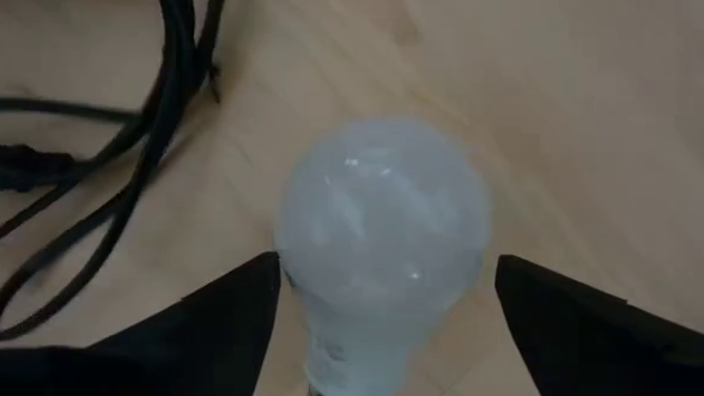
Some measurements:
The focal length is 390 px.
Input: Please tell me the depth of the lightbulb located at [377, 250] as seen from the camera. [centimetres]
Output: 10.7 cm.
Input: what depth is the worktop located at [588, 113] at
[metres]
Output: 0.114 m.
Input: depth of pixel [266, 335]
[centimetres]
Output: 9.4 cm.
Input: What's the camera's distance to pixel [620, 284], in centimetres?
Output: 11.3 cm.
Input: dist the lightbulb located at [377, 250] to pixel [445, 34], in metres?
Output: 0.069 m.
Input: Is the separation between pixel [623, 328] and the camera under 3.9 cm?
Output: No.
